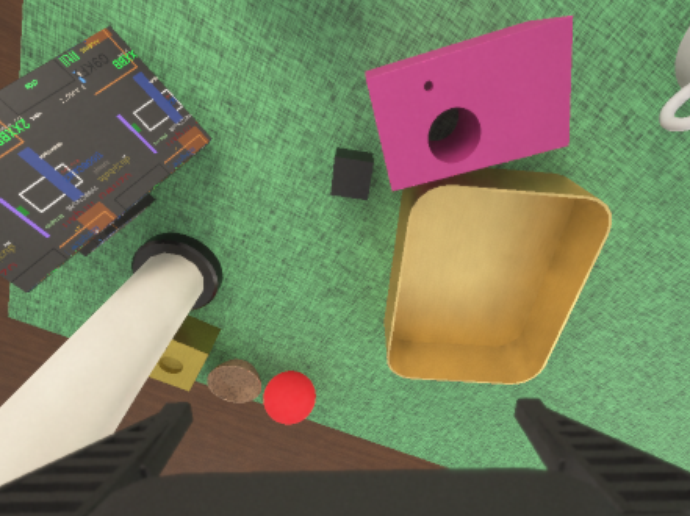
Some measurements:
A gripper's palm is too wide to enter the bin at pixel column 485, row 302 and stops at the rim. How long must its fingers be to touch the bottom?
Approx. 6 centimetres
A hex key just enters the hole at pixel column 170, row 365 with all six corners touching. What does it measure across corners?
Approx. 3 centimetres
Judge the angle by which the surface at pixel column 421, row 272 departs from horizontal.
Approx. 0 deg
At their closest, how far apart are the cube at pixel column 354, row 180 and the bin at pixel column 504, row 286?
Approx. 3 centimetres
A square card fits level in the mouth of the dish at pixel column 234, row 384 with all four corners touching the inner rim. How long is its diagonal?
Approx. 7 centimetres
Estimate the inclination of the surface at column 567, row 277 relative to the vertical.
Approx. 0 deg
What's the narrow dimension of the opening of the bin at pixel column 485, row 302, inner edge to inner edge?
Approx. 17 centimetres
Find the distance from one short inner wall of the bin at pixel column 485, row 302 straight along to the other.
Approx. 22 centimetres
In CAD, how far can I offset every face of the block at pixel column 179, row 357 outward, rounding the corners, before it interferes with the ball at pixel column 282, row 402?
Approx. 8 centimetres
